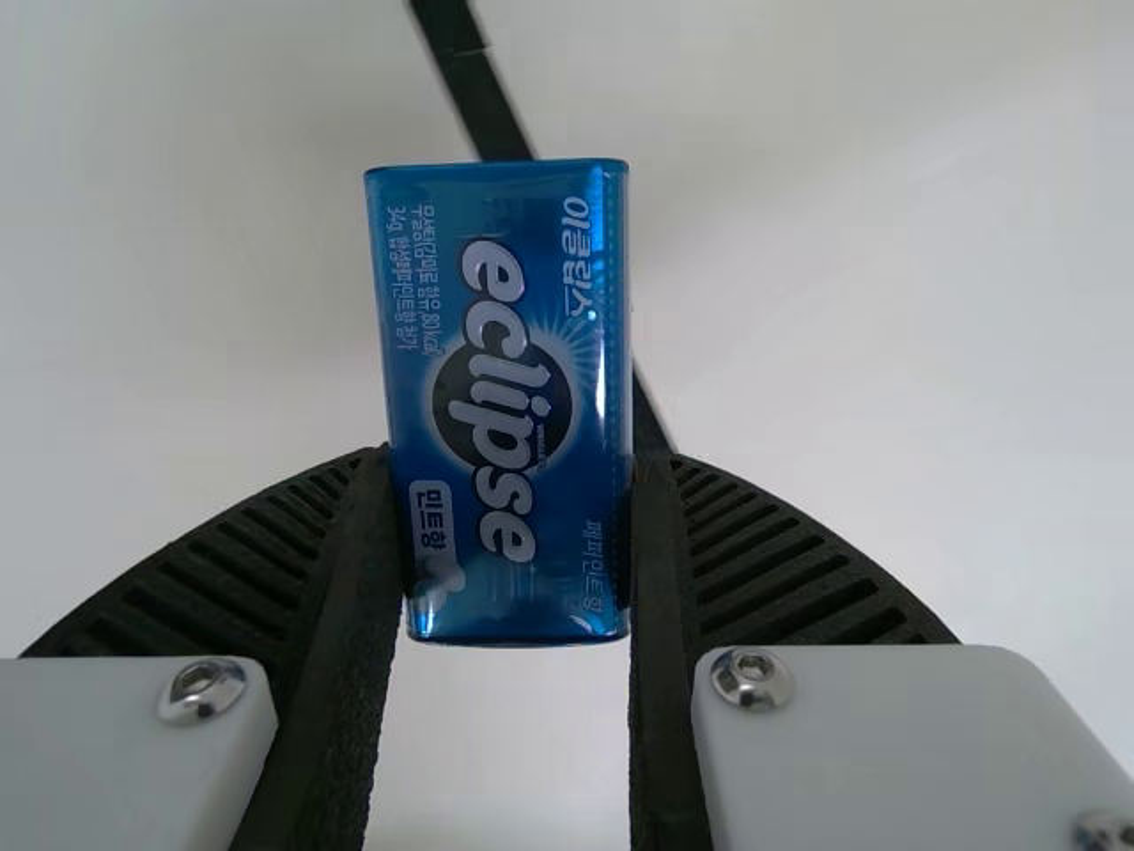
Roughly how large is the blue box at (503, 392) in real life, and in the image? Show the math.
Real span ≈ 7.2 cm
Opposite edges: (495, 164), (513, 643)
Apparent span = √((513 - 495)² + (643 - 164)²) = 479 px
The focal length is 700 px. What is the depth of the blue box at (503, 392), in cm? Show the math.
Distance from the camera = focal length · real span / apparent span = 700 · 7.2 / 479 = 10.5 cm
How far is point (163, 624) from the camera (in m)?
0.08
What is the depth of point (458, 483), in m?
0.11
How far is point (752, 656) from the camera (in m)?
0.06
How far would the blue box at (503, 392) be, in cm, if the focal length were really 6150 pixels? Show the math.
Distance from the camera = focal length · real span / apparent span = 6150 · 7.2 / 479 = 92.4 cm
